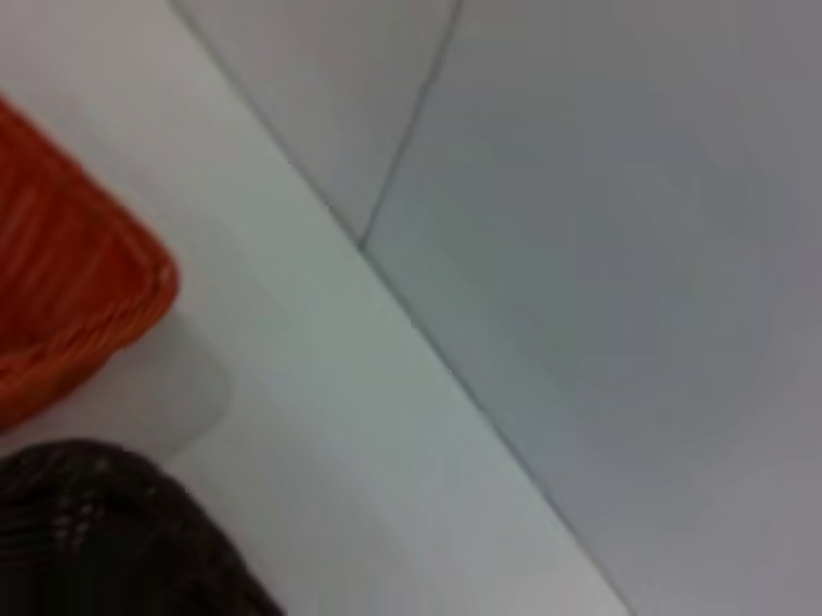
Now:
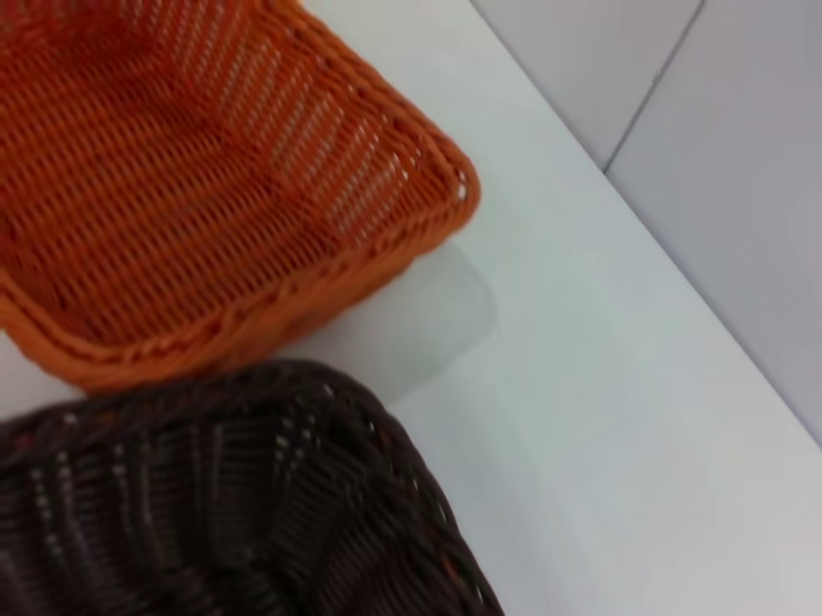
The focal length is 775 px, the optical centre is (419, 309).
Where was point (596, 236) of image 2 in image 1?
[345, 312]
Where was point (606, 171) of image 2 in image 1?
[362, 248]
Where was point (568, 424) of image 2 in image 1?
[298, 508]
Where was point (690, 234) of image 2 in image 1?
[433, 307]
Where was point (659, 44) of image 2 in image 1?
[391, 129]
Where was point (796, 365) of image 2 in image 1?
[525, 430]
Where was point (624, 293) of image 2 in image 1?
[370, 367]
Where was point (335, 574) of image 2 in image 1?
out of view
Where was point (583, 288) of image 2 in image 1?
[328, 365]
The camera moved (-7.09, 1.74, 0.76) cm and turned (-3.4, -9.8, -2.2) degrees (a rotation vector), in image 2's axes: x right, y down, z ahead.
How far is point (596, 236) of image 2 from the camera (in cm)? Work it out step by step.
In image 1: (345, 312)
Lens distortion: small
Without the rotation = (345, 312) rotated by (3.4, 9.8, 2.2) degrees = (479, 266)
Shift in x = 479 - 596 = -117 px
Pixels from centre = 479 - 419 = 60 px
Depth = (focal length · move right - pixels from centre · move ahead) / shift = (775 · (-7.09) - 60 · 0.76) / (-117) = (-5494.75 - 45.6) / (-117) = -5540.35 / (-117) = 47.4 cm
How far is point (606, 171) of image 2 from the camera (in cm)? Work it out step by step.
In image 1: (362, 248)
Lens distortion: small
Without the rotation = (362, 248) rotated by (3.4, 9.8, 2.2) degrees = (498, 202)
Shift in x = 498 - 606 = -108 px
Pixels from centre = 498 - 419 = 79 px
Depth = (focal length · move right - pixels from centre · move ahead) / shift = (775 · (-7.09) - 79 · 0.76) / (-108) = (-5494.75 - 60.04) / (-108) = -5554.79 / (-108) = 51.4 cm
